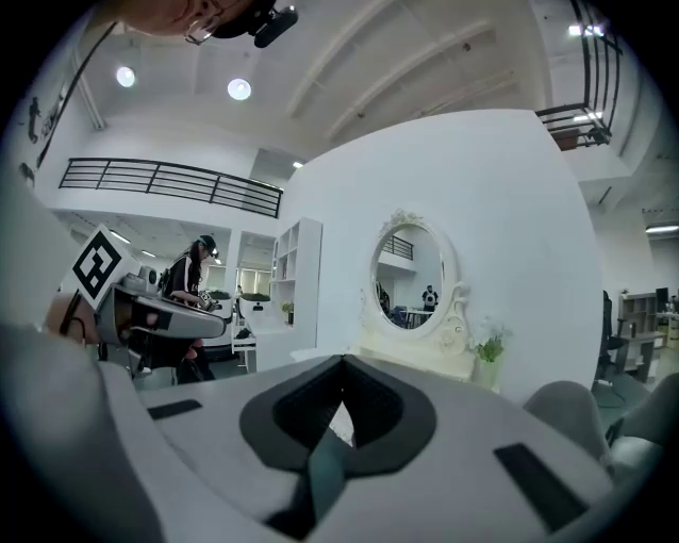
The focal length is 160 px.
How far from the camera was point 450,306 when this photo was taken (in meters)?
0.602

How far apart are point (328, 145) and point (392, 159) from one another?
4551 mm

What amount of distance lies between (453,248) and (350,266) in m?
0.724

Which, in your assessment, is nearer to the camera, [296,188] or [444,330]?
[444,330]

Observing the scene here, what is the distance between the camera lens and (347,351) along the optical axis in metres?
0.928

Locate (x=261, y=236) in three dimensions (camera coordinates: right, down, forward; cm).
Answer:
(-167.3, -74.2, 322.1)

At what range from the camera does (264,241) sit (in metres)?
3.494

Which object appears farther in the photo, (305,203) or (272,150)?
(272,150)

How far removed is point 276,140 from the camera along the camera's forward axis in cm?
350.8

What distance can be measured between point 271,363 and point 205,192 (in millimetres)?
3507

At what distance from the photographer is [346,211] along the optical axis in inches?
52.80

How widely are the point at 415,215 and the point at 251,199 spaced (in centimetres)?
358.3

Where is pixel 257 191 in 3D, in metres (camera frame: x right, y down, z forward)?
(-1.858, -1.812, 3.196)

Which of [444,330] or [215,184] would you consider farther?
[215,184]

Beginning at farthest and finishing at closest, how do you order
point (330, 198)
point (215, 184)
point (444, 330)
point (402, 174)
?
point (215, 184) > point (330, 198) > point (402, 174) > point (444, 330)

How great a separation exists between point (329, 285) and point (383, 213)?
2.517 ft

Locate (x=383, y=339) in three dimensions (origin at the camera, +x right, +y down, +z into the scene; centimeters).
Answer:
(25.6, 39.3, 87.5)

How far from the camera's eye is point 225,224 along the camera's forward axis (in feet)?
9.026

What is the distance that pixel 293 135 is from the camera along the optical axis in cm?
370.4

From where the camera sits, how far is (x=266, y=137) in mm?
3374

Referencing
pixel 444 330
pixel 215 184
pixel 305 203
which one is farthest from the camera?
pixel 215 184

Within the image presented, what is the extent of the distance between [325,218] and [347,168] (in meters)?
0.554

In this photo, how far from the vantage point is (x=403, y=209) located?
0.881 m
